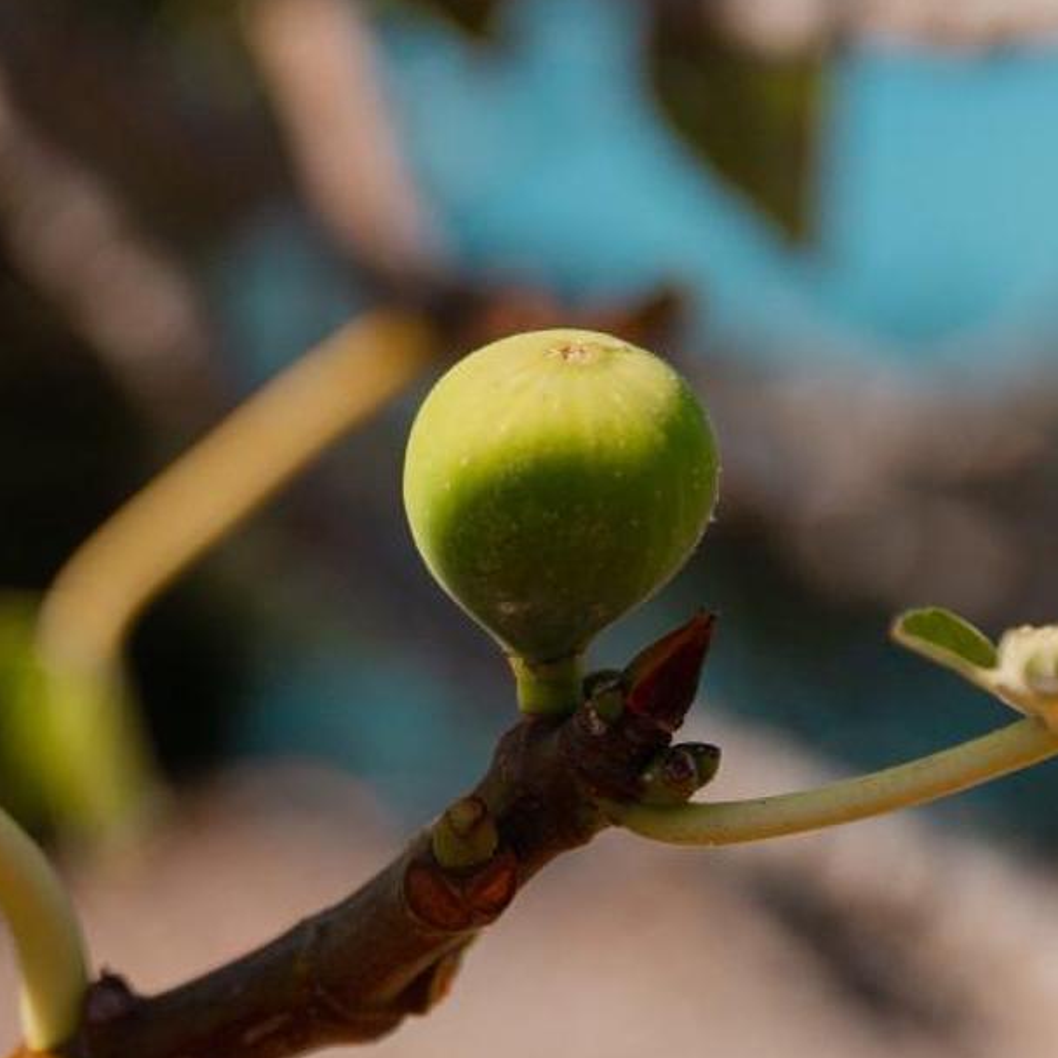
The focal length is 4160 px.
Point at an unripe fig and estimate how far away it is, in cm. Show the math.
Pixel: (555, 491)
Edges: (524, 703), (587, 331)
Size in pixels = √((587 − 524)² + (703 − 331)²) = 377 px
Real size ≈ 2.4 cm
Distance from the camera = focal length × real size / size in pixels = 4160 × 2.4 / 377 = 26.5 cm
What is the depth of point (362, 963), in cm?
28.0
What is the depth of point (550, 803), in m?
0.271
